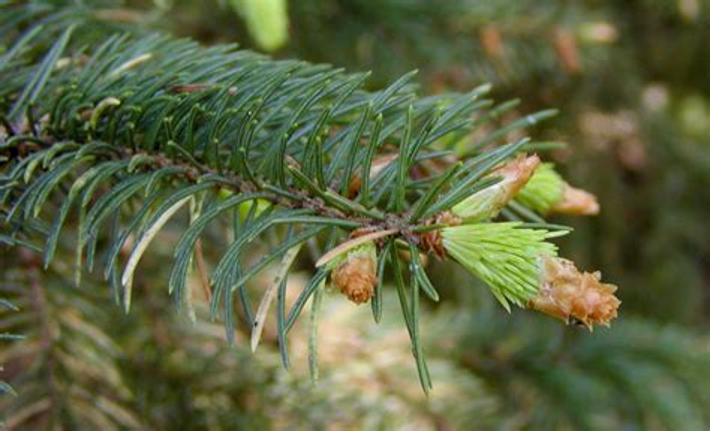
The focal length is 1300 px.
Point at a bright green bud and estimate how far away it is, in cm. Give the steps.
Location: (502, 256)
Edges: (442, 234), (541, 271)
Apparent span = sqrt((541 - 442)^2 + (271 - 234)^2) = 106 px
Real span: about 1.5 cm
Distance from the camera = focal length * real span / apparent span = 1300 * 1.5 / 106 = 18.4 cm
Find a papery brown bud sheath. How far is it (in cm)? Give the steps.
Location: (574, 294)
Edges: (542, 280), (616, 313)
Apparent span = sqrt((616 - 542)^2 + (313 - 280)^2) = 81 px
Real span: about 1.1 cm
Distance from the camera = focal length * real span / apparent span = 1300 * 1.1 / 81 = 17.7 cm
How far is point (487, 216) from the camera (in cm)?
19.0
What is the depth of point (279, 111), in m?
0.21
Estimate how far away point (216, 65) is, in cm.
21.4
